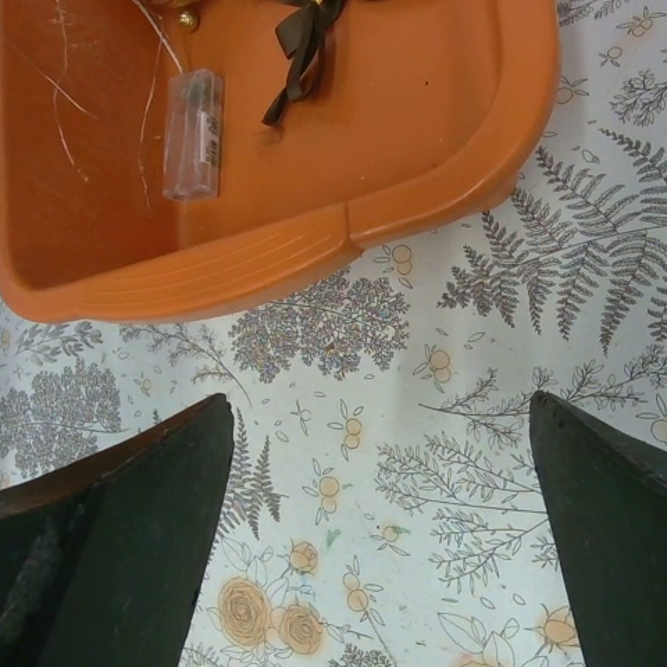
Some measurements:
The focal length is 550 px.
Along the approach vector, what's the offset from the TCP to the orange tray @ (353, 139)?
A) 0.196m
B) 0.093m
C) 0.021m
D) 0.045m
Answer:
A)
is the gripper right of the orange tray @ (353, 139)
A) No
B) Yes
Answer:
B)
